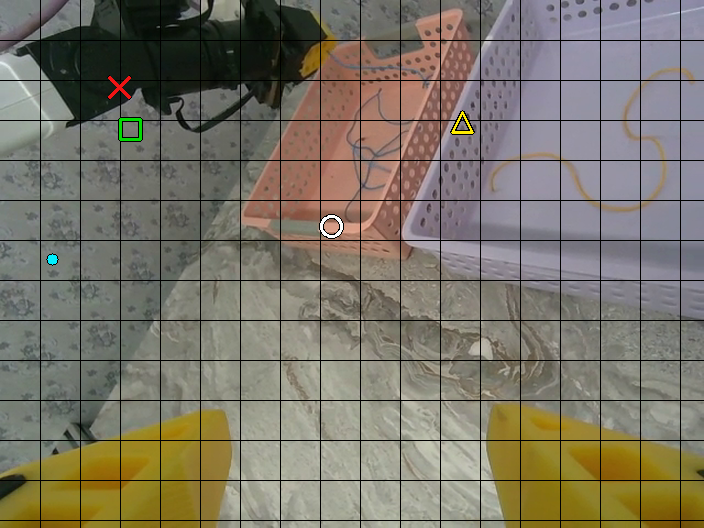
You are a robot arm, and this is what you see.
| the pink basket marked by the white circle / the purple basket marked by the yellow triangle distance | 15.6 centimetres |
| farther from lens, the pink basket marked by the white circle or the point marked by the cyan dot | the point marked by the cyan dot |
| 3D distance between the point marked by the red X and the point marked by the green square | 38.2 centimetres |
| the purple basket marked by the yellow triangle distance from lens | 39.7 centimetres |
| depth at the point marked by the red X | 34.1 centimetres |
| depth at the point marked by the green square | 67.7 centimetres |
